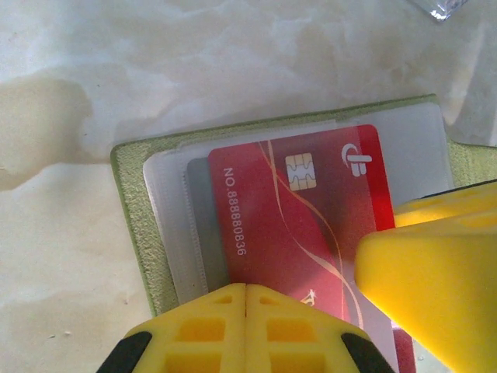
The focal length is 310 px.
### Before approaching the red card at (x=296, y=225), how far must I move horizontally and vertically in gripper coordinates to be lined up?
1.5 centimetres to the right, 2.1 centimetres up

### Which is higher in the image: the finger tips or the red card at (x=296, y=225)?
the red card at (x=296, y=225)

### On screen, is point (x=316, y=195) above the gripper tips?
yes

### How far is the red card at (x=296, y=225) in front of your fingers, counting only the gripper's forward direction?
about 0.9 centimetres

